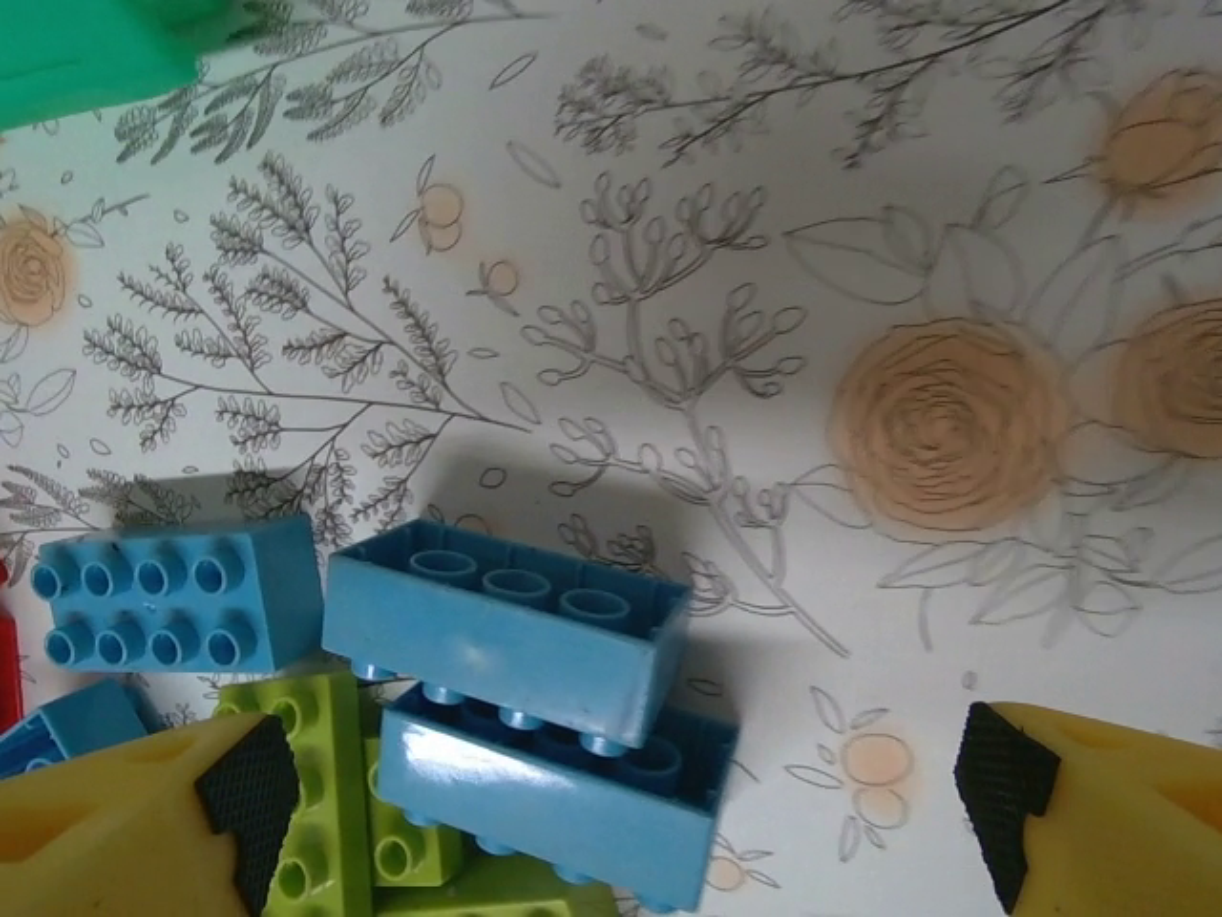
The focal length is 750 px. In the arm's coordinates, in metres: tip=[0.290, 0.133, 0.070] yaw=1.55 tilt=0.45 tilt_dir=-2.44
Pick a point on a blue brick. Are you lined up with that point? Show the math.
Blue brick: at (545, 635)
Spot straight below the gripper: (695, 631)
Offset right in the picture ≈ -0.023 m
Offset up in the picture ≈ 0.003 m
Picture right, in the arm's axes = (cos(yaw), sin(yaw)) = (cos(1.55), sin(1.55)) = (0.021, 1.000)
Picture up, in the arm's axes = (-sin(yaw), cos(yaw)) = (-1.000, 0.021)
Move = offset right × picture right + offset up × picture up = -0.023 × (0.021, 1.000) + 0.003 × (-1.000, 0.021) = (-0.003, -0.023) m
New position = tip + move = (0.290, 0.133) + (-0.003, -0.023) = (0.287, 0.110) m
Distance to move = √((-0.003)² + (-0.023)²) = 0.023 m
Lined up (within 0.02 m)? 0.023 ≥ 0.02, so no
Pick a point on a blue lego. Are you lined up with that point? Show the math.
Blue lego: at (201, 597)
Spot straight below the gripper: (695, 631)
Offset right in the picture ≈ -0.109 m
Offset up in the picture ≈ 0.000 m
Picture right, in the arm's axes = (cos(yaw), sin(yaw)) = (cos(1.55), sin(1.55)) = (0.021, 1.000)
Picture up, in the arm's axes = (-sin(yaw), cos(yaw)) = (-1.000, 0.021)
Move = offset right × picture right + offset up × picture up = -0.109 × (0.021, 1.000) + 0.000 × (-1.000, 0.021) = (-0.002, -0.109) m
New position = tip + move = (0.290, 0.133) + (-0.002, -0.109) = (0.288, 0.024) m
Distance to move = √((-0.002)² + (-0.109)²) = 0.109 m
Lined up (within 0.02 m)? 0.109 ≥ 0.02, so no
